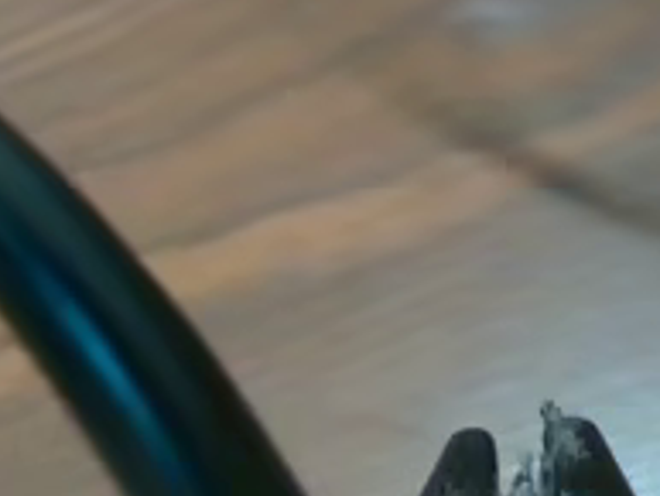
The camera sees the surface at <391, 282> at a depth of 26.7 centimeters.
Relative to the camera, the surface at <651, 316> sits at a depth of 24.0 centimeters.
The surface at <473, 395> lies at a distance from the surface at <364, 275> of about 3.8 centimeters.
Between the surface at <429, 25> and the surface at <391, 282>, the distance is 6.1 centimeters.
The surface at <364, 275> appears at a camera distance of 26.9 centimeters.
